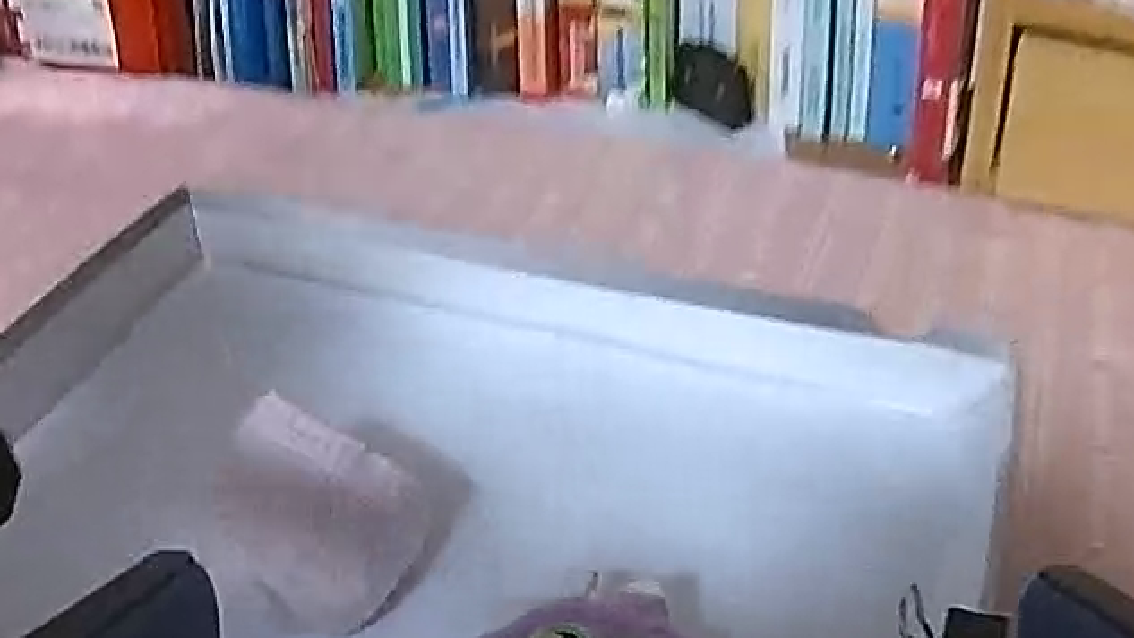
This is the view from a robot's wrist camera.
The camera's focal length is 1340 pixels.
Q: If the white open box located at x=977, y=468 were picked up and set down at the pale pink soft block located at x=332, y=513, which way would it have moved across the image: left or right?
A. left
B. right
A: A.
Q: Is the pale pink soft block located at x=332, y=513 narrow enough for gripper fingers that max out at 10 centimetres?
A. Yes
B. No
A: A.
